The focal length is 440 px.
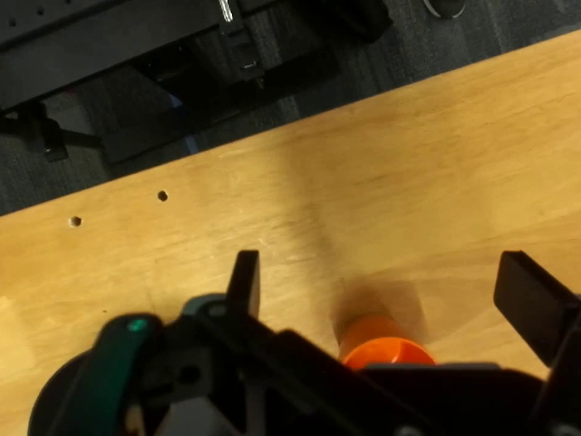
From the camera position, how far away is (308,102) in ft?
3.544

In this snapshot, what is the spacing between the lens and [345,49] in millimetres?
1056

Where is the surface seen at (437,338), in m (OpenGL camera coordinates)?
(0.129, -0.106, -0.387)

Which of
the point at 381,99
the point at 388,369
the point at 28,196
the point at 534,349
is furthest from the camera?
the point at 28,196

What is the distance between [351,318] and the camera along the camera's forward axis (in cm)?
38.9

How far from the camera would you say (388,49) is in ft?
3.438

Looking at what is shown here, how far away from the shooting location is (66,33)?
400mm

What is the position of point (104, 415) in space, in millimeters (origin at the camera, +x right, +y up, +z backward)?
(-34, -36, -81)

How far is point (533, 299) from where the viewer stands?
13.5 cm

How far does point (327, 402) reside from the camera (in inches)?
3.03

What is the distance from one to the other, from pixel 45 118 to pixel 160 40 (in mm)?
157

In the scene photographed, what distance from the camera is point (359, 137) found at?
1.227 ft

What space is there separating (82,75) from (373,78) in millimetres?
787

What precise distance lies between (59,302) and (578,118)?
18.55 inches

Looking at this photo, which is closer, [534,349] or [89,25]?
[534,349]

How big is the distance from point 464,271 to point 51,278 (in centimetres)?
36.1

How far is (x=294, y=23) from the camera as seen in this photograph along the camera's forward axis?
105.8 cm

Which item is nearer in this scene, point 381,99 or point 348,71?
point 381,99

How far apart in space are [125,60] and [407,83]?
79.9 cm

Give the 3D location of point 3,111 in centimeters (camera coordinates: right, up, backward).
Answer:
(-25.7, 9.6, -40.4)

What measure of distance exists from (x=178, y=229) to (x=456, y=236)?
0.784 ft

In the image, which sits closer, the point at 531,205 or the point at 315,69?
the point at 531,205

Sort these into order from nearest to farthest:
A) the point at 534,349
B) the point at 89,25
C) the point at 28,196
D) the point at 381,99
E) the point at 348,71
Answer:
the point at 534,349 < the point at 381,99 < the point at 89,25 < the point at 348,71 < the point at 28,196
